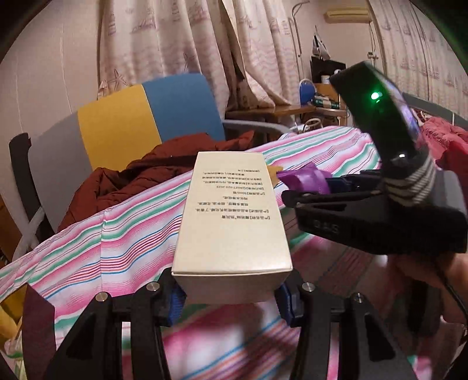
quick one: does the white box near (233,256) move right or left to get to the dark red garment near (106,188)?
left
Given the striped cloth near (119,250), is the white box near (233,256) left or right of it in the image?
right
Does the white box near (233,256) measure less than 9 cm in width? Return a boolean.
true
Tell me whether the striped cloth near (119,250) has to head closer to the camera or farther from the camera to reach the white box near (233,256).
closer
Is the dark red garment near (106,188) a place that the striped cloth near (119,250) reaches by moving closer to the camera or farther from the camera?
farther
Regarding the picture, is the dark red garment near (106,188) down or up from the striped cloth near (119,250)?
up
